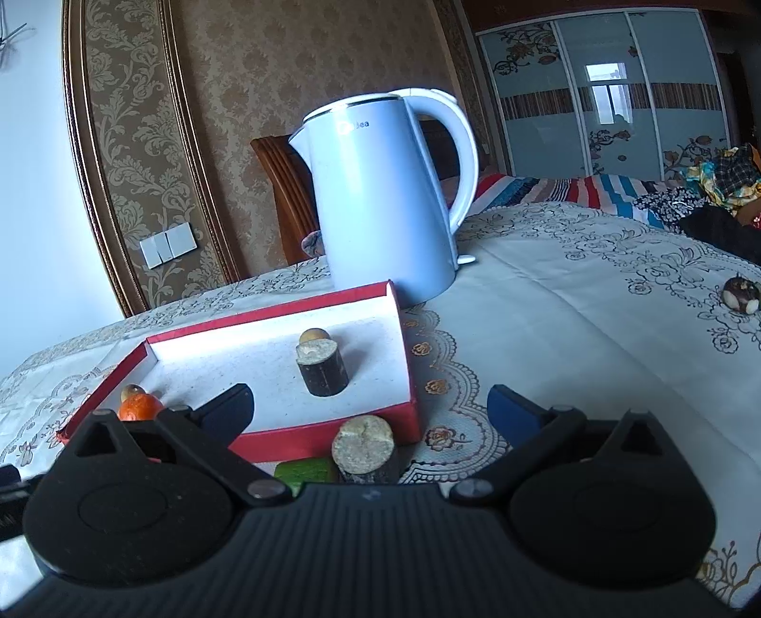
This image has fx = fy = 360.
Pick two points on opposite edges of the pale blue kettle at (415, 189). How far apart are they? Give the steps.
Real span ≈ 19.8 cm
Endpoints: (318, 220), (479, 170)
Span in pixels = √((479 - 318)² + (220 - 170)²) = 169 px
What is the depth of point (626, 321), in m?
0.248
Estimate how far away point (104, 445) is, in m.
0.067
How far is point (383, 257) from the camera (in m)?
0.382
